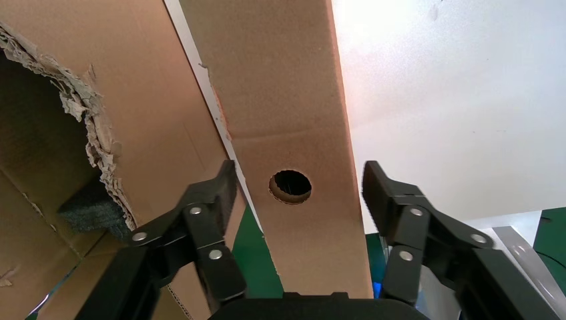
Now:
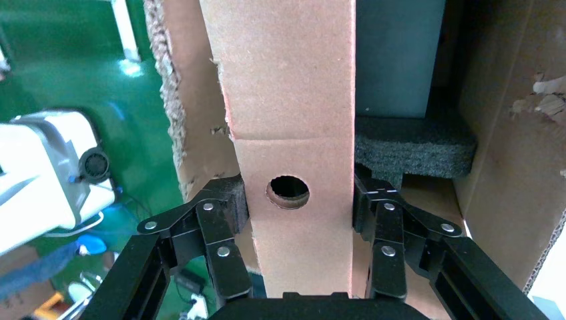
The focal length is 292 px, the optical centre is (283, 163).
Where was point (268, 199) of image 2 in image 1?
moved
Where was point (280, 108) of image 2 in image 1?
moved
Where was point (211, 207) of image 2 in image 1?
on the gripper
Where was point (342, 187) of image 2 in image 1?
moved
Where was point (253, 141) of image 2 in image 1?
moved
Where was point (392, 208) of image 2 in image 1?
on the gripper
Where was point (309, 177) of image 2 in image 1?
moved
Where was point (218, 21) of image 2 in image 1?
moved
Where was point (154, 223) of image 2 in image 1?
on the gripper
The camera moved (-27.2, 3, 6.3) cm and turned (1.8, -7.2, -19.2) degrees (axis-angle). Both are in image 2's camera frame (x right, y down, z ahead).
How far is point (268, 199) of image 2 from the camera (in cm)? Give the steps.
In image 1: it moved, so can't triangulate
Depth by eye ≈ 14.8 cm
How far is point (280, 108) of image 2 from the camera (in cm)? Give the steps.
In image 1: it moved, so can't triangulate
Depth by eye ≈ 12.5 cm
